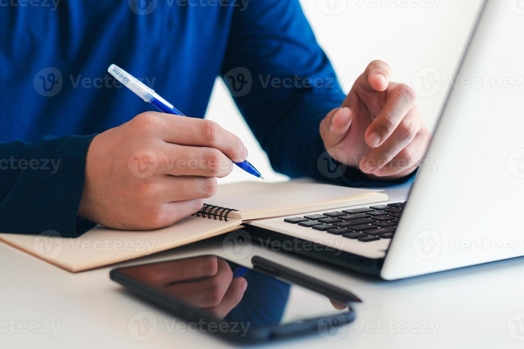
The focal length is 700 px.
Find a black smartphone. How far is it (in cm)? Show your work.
Position in the image: (241, 297)
Opposite edges: (109, 274), (353, 316)
Span in pixels = sqrt((353 - 109)^2 + (316 - 274)^2) = 248 px
True span ≈ 13.1 cm
Depth = focal length * true span / span in pixels = 700 * 13.1 / 248 = 37.0 cm
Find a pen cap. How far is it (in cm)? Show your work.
Position in the image: (131, 82)
Opposite edges: (109, 66), (152, 98)
Span in pixels = sqrt((152 - 109)^2 + (98 - 66)^2) = 54 px
True span ≈ 4.2 cm
Depth = focal length * true span / span in pixels = 700 * 4.2 / 54 = 54.4 cm
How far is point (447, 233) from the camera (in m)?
0.391
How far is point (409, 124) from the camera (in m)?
0.607
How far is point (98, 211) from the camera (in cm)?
49.1
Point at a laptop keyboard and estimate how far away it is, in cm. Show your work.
Position in the image: (356, 222)
Opposite edges: (285, 221), (398, 220)
Span in pixels = sqrt((398 - 285)^2 + (221 - 220)^2) = 113 px
True span ≈ 7.5 cm
Depth = focal length * true span / span in pixels = 700 * 7.5 / 113 = 46.5 cm
